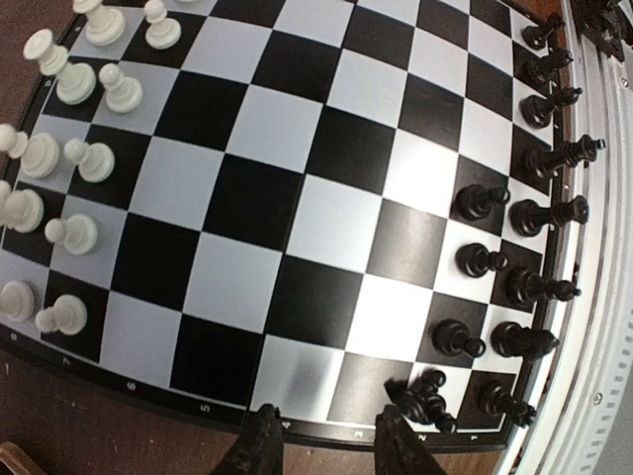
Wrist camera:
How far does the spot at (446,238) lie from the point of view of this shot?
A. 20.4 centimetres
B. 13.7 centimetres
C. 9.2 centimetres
B

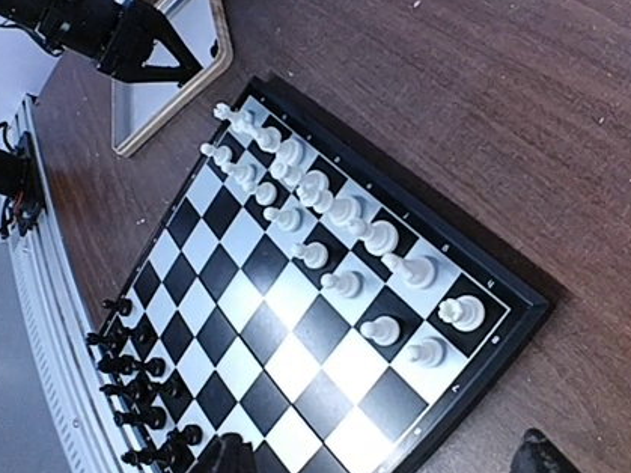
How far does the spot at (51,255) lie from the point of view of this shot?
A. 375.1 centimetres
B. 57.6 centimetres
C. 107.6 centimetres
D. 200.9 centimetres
B

